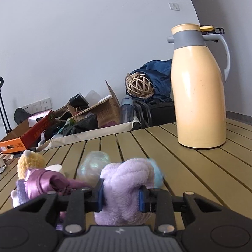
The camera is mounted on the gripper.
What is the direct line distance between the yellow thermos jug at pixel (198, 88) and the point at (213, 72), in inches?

2.3

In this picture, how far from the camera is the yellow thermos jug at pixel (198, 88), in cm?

32.1

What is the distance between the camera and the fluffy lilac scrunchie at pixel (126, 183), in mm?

107

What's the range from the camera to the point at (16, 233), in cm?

3.9

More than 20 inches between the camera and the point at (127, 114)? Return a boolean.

true

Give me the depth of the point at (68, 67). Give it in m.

1.080

